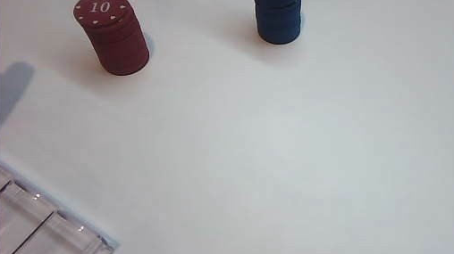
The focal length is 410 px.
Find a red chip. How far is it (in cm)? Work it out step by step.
Location: (105, 13)
Endpoints: (92, 44), (136, 19)
Size in the image = sqrt((136 - 92)^2 + (44 - 19)^2) = 51 px
Actual size: about 3.8 cm
Distance = focal length * actual size / size in the image = 410 * 3.8 / 51 = 30.5 cm
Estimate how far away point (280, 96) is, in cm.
32.6
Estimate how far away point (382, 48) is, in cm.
35.8
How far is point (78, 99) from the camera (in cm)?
32.2
